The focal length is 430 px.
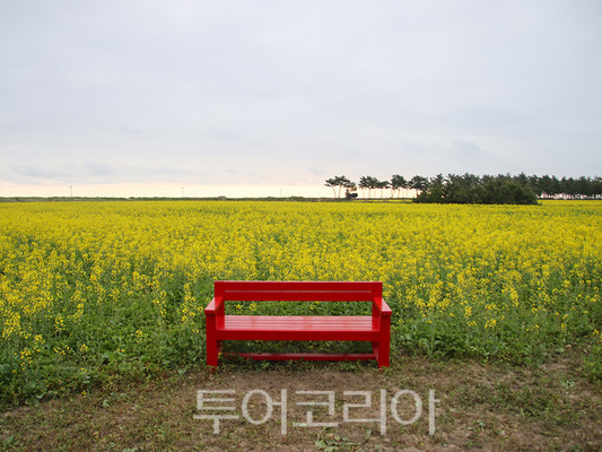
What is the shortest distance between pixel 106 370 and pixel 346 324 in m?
3.09

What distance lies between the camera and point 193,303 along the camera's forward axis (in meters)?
7.11

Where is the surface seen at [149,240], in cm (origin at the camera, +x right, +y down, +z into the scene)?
(-483, 45, 1359)

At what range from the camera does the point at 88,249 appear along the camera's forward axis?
12.7 metres

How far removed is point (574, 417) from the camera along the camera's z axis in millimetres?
4308

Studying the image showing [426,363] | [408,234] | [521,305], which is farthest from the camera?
[408,234]

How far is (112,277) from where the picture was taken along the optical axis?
9.51m

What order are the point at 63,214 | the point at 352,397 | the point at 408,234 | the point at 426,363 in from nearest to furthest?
the point at 352,397 < the point at 426,363 < the point at 408,234 < the point at 63,214

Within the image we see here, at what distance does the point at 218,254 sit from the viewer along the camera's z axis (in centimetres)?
1043

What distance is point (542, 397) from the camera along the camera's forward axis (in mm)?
4742

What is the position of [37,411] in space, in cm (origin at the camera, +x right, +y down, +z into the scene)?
(-279, 197, 452)

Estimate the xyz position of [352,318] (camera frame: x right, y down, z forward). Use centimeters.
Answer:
(74, 131, 604)

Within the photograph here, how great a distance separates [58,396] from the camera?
16.0 feet

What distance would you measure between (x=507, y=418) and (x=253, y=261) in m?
6.59

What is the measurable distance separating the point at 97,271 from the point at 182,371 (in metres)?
4.28

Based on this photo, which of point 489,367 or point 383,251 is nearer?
point 489,367

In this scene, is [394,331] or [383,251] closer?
[394,331]

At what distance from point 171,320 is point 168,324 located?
12.8 inches

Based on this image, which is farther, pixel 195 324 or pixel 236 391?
pixel 195 324

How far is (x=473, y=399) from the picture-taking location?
15.6 feet

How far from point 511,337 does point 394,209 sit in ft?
88.3

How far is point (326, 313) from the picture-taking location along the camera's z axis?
7110 millimetres

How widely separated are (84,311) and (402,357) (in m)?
5.31
